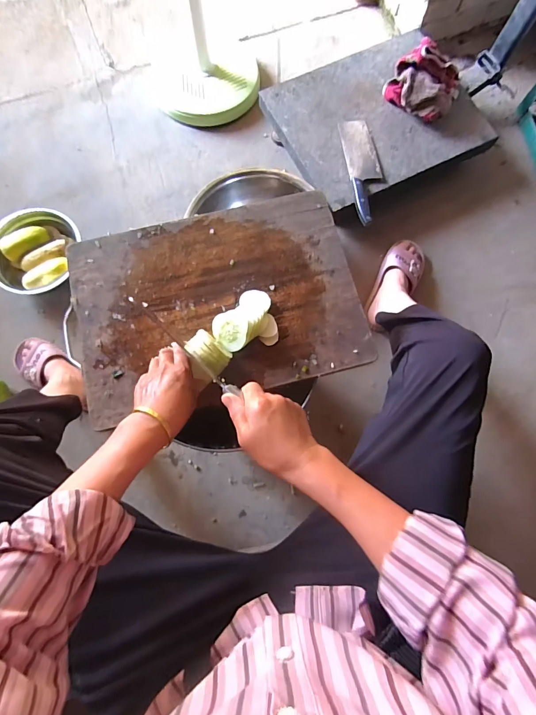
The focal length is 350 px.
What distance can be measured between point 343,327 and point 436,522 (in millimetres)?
312

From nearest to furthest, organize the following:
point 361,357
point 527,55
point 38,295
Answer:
point 361,357 < point 38,295 < point 527,55

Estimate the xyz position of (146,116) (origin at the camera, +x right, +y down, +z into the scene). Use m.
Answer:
(-0.363, -0.718, 1.053)

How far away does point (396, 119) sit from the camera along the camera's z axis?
37.18 inches

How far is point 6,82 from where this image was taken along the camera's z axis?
1081 mm

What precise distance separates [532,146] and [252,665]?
1423mm

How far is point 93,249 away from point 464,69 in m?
1.228

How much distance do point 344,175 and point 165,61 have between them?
0.711 metres

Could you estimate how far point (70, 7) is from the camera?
44.99 inches

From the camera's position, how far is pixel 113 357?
0.547m

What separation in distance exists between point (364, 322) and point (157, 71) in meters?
1.096

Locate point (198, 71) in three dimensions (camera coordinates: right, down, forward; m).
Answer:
(-0.213, -0.874, 1.082)

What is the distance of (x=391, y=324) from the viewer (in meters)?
0.700

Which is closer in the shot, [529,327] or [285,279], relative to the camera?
[285,279]

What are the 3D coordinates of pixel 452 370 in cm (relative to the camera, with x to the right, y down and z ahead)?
(23.4, 1.7, 44.9)

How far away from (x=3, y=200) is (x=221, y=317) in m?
0.864

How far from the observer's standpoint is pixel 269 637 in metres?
0.279

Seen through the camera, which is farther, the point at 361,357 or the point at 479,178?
the point at 479,178

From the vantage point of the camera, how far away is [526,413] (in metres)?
0.883

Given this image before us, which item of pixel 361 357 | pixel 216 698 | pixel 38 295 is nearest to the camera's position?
pixel 216 698

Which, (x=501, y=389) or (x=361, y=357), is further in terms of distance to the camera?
(x=501, y=389)

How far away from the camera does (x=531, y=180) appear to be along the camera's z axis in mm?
1043

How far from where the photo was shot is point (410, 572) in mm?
293
